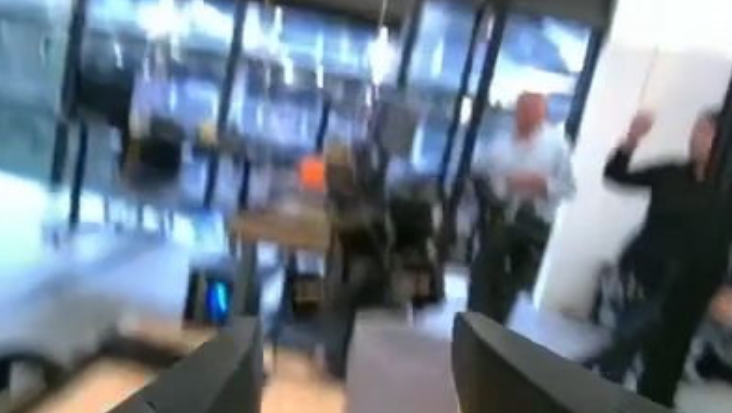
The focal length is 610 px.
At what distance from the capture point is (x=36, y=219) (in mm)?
3768

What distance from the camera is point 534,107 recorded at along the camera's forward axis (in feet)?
10.427

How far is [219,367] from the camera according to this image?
0.258 feet

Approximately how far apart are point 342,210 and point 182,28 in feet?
11.499

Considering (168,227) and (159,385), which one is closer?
(159,385)

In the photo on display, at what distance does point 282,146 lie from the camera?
385.8cm

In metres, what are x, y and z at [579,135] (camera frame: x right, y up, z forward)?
(1.211, 0.401, 3.644)

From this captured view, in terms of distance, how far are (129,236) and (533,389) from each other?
4260 millimetres

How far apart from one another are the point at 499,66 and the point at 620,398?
12.881 feet

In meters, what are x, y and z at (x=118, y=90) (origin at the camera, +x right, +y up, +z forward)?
(-1.531, 0.716, 3.622)

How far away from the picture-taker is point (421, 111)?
3.805m

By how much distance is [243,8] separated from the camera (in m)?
3.812

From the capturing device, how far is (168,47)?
149.80 inches

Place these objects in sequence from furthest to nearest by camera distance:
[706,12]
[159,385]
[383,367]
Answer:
[706,12]
[383,367]
[159,385]

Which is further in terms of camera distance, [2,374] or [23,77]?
[23,77]

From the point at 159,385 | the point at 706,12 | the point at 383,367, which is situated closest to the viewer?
the point at 159,385

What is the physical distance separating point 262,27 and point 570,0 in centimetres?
186.9

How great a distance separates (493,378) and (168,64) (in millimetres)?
4053

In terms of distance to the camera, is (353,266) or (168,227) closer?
(353,266)

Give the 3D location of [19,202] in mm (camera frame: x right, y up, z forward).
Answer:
(-2316, 29, 3806)

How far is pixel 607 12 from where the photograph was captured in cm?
382.0

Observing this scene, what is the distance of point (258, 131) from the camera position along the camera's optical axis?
3.855 metres

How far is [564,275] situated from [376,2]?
2004mm
